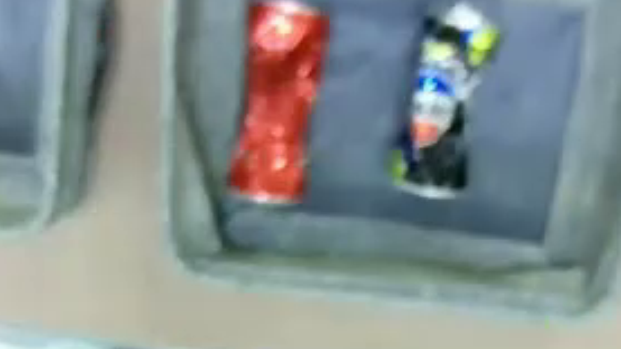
<question>what length is the crushed red can seen at x=285, y=32</question>
<answer>Roughly 0.121 m</answer>
<question>How far back from the lens is the crushed red can seen at x=285, y=32?</question>
<answer>Roughly 0.467 m</answer>
